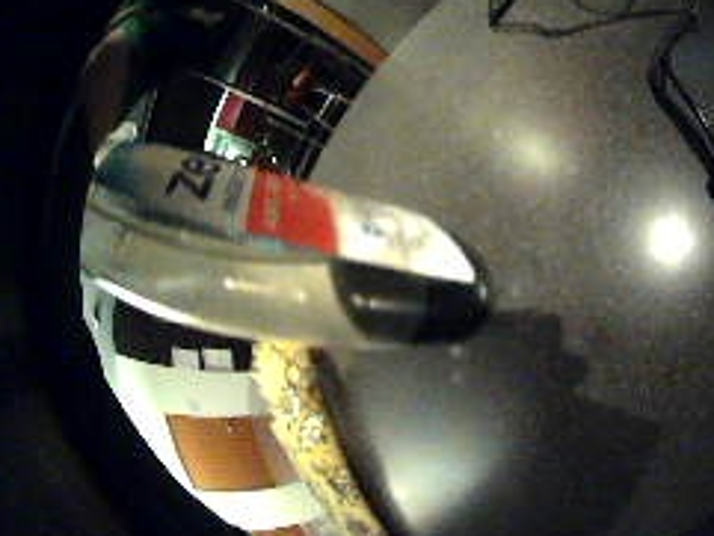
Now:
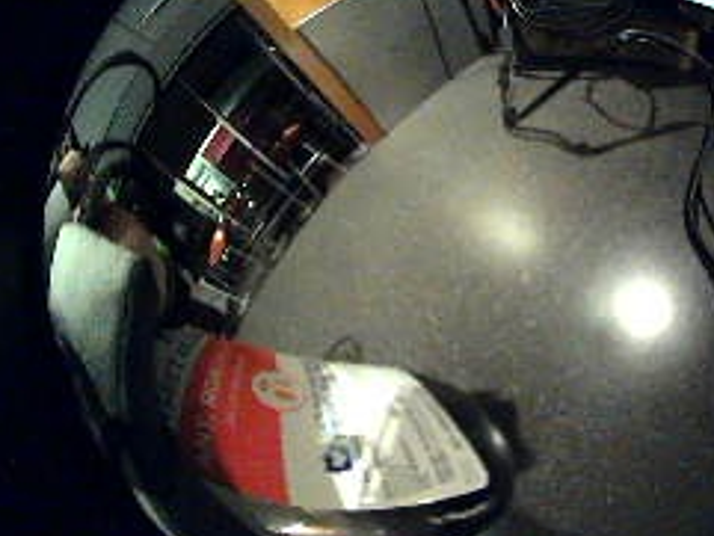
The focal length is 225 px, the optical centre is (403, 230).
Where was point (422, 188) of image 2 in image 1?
[420, 88]
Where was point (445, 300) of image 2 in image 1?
[441, 166]
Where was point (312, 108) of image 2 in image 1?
[317, 52]
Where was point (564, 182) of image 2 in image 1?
[540, 60]
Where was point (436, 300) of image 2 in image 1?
[434, 168]
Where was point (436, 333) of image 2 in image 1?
[433, 191]
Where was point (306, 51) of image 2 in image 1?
[302, 0]
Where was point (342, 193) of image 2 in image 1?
[354, 112]
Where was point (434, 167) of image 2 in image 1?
[430, 70]
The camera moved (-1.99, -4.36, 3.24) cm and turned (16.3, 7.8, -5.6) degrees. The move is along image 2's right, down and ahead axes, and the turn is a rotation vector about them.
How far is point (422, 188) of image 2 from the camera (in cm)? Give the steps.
Match in image 1: (420, 88)
Lens distortion: too large to triangulate
Depth by eye ≈ 21.8 cm
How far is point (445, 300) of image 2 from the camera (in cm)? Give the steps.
Match in image 1: (441, 166)
Lens distortion: small
With the camera's turn undone = (441, 166) rotated by (-16.3, -7.8, 5.6) degrees = (412, 234)
Parallax in y = 234 - 300 = -66 px
Pixels from centre = 234 - 230 = 4 px
Depth = (focal length × move down - pixels from centre × move ahead) / parallax = (225 × (-4.36) - 4 × 3.24) / (-66) = (-981 - 12.96) / (-66) = -993.96 / (-66) = 15.1 cm
